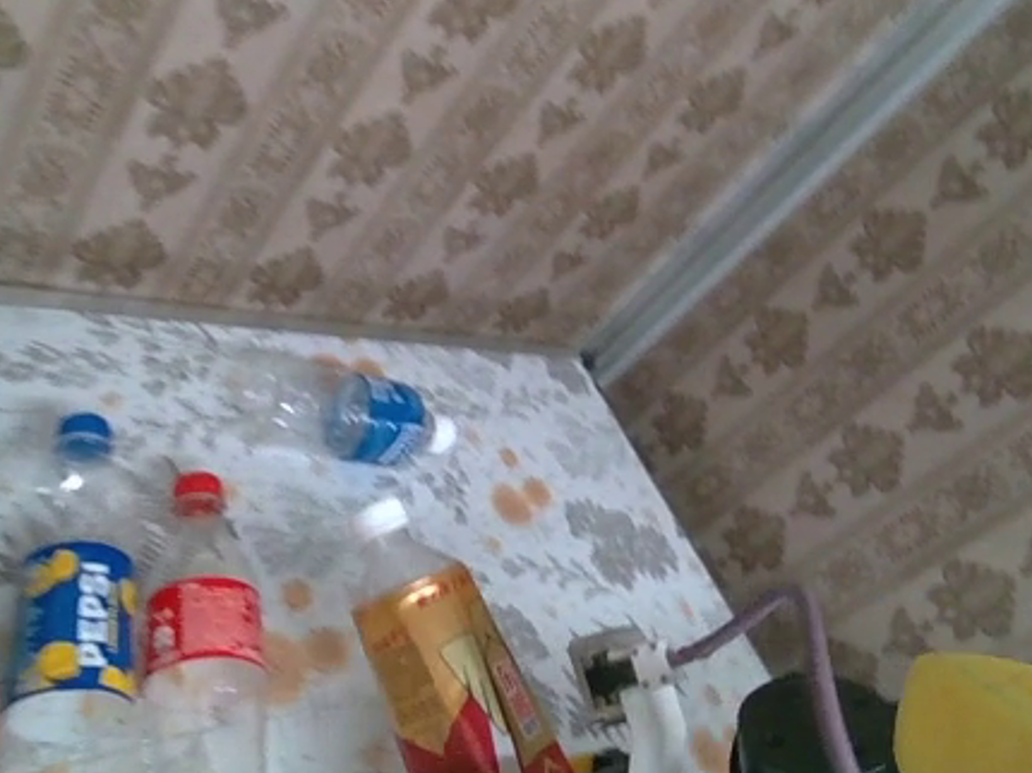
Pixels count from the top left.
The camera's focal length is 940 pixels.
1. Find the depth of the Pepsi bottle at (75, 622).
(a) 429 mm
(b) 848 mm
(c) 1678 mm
a
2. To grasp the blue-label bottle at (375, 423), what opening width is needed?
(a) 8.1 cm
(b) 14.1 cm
a
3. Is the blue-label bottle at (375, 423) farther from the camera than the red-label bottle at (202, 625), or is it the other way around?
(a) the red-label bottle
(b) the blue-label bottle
b
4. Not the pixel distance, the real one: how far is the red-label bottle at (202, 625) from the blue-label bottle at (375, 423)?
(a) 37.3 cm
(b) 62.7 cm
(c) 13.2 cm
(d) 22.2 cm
d
